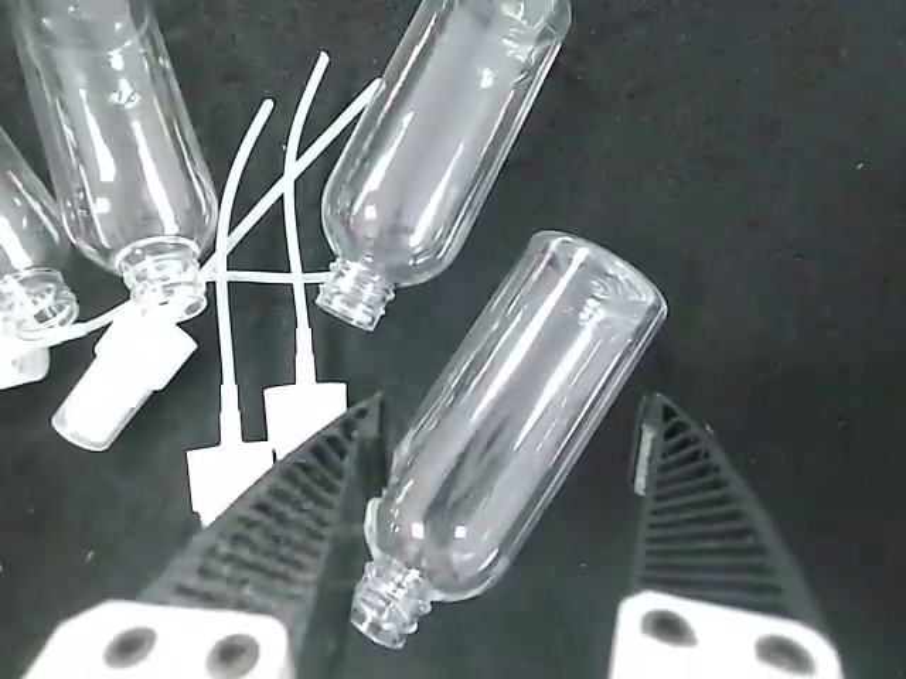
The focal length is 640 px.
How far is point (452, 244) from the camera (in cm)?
18.1
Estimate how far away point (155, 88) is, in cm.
18.5
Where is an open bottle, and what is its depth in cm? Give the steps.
Location: (524, 410)
Edge pixels: (368, 635), (614, 253)
Apparent span = sqrt((614 - 368)^2 + (635 - 253)^2) = 454 px
Real span: about 11.0 cm
Depth = focal length * real span / apparent span = 640 * 11.0 / 454 = 15.5 cm
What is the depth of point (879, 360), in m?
0.18
